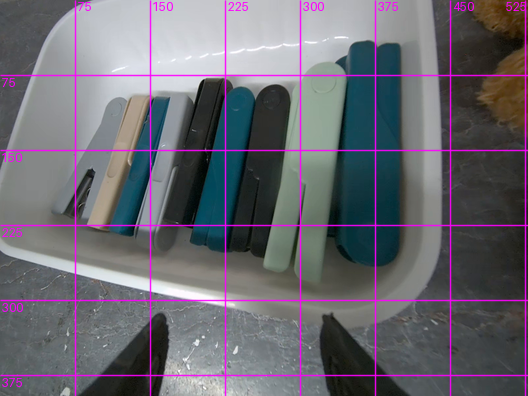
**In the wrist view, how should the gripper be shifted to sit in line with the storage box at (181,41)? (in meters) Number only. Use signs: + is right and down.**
(-0.072, -0.122)

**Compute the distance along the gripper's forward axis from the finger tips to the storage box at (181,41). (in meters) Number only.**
0.222

